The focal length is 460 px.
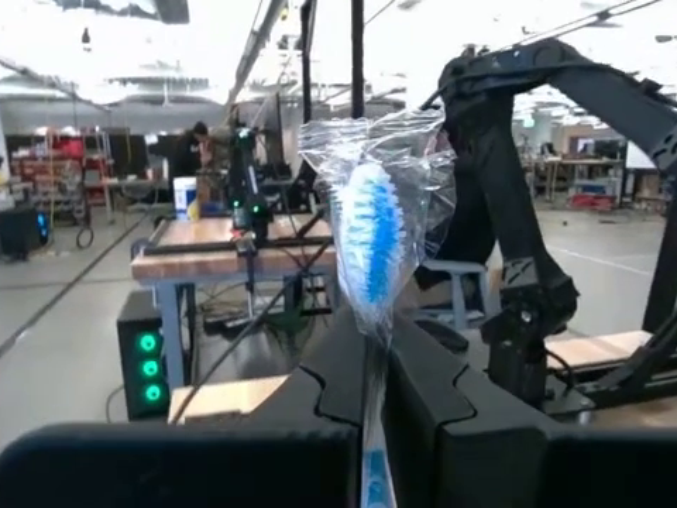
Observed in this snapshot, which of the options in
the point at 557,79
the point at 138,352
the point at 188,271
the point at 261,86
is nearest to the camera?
the point at 557,79

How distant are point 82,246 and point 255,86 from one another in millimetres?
2560

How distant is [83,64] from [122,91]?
418 millimetres

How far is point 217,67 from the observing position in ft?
15.289

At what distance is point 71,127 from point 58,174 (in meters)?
0.514

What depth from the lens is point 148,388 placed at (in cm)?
183.3

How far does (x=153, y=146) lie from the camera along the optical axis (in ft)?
16.063

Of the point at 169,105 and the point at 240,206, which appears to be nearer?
the point at 240,206

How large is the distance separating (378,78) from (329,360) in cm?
443.7

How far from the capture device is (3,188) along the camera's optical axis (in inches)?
178.83

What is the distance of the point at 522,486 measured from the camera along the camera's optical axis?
0.040 metres

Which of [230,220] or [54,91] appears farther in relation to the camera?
[54,91]

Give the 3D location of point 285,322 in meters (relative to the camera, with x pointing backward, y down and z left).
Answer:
(-2.499, 0.376, 0.293)

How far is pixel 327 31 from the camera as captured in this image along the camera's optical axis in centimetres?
351.6

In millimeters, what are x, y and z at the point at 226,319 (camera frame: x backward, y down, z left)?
(-2408, 349, 598)

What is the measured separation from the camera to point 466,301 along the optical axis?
77.20 inches

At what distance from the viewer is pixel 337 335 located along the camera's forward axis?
0.089 m
